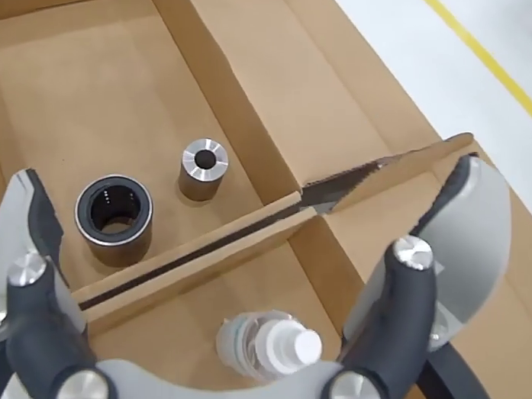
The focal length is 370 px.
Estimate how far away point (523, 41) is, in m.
1.753
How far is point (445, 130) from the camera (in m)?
1.293
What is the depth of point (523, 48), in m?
1.717
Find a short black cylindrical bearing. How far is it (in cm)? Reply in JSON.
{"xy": [114, 210], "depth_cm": 27.6}
